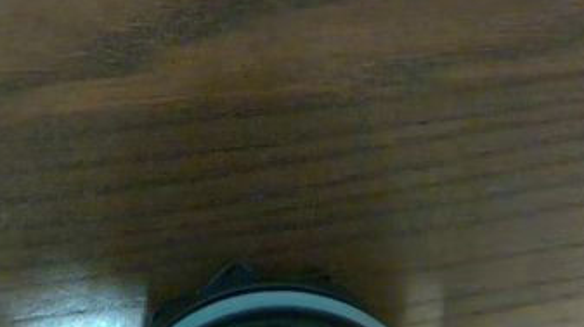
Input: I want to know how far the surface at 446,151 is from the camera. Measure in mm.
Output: 106 millimetres
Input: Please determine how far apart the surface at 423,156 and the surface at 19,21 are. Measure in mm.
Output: 74 millimetres
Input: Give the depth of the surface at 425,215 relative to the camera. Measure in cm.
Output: 10.7 centimetres
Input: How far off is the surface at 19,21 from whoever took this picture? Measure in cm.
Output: 9.0 centimetres
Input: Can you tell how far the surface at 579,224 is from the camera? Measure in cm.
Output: 11.2 centimetres
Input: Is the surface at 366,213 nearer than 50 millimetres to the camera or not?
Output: no
